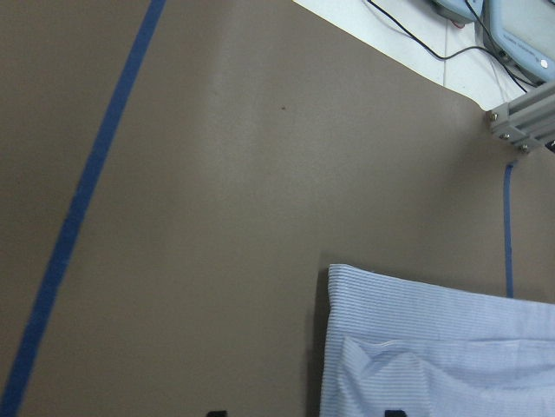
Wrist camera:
Looking at this photo, is point (124, 394) or point (166, 204) farther from where the picture was taken? point (166, 204)
Depth to point (153, 218), please. I need it in centimeters. Digits only. 27.0
Quick one: depth of point (73, 265) (centimeters)? Digits only. 24.2
Is point (107, 30) farther from the camera than point (535, 301), or is it the other way around? point (535, 301)
For this image, determine the depth of point (216, 103). I need it in centimeters. Digits only. 31.6
How far is point (216, 103) located from point (166, 204) (centimeters)? Digits only. 9.3
